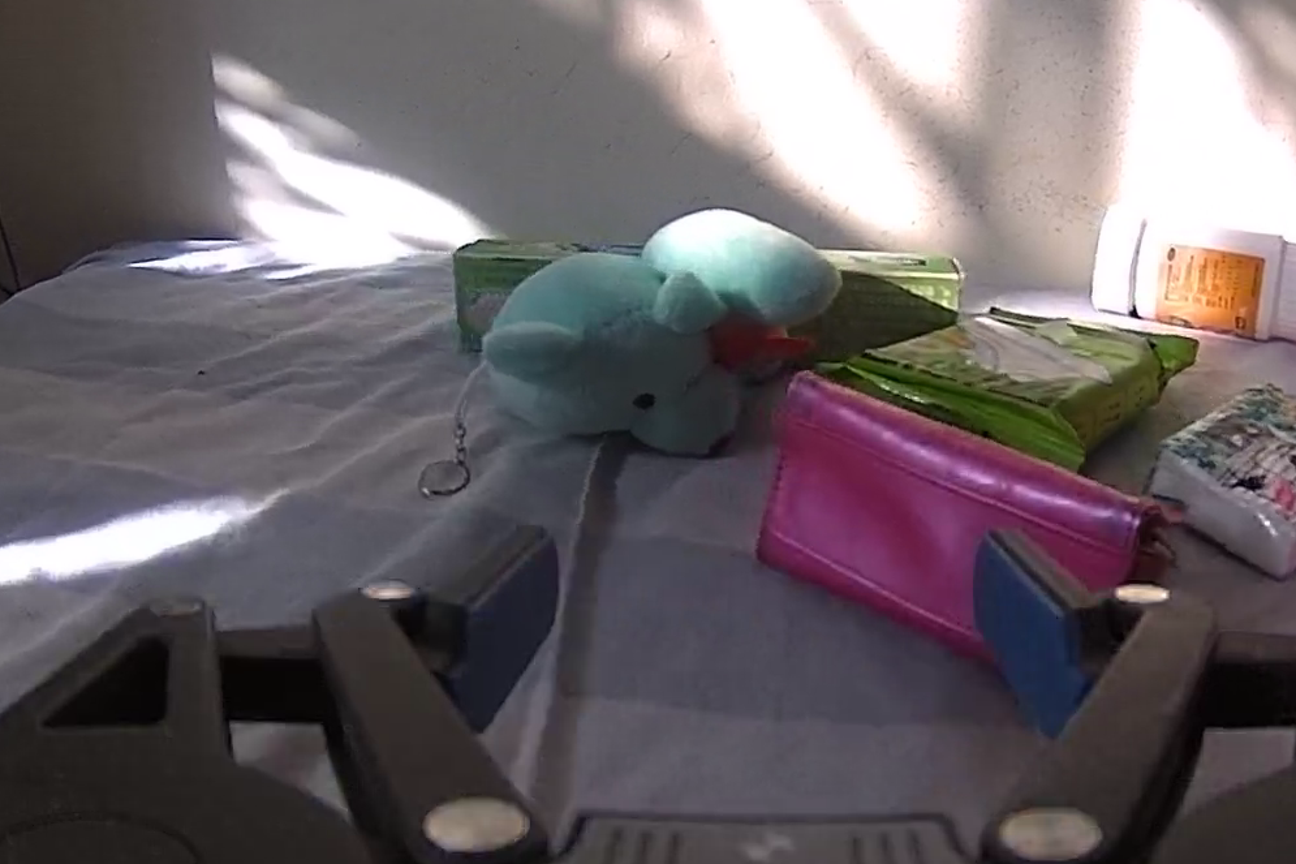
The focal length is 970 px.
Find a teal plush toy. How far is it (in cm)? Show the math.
Pixel: (601, 344)
Edges: (567, 433), (735, 213)
Size in pixels = sqrt((735 - 567)^2 + (433 - 213)^2) = 277 px
Real size ≈ 8.7 cm
Depth = focal length * real size / size in pixels = 970 * 8.7 / 277 = 30.5 cm
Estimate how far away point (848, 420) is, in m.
0.241
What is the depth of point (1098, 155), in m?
0.453
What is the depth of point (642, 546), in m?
0.264
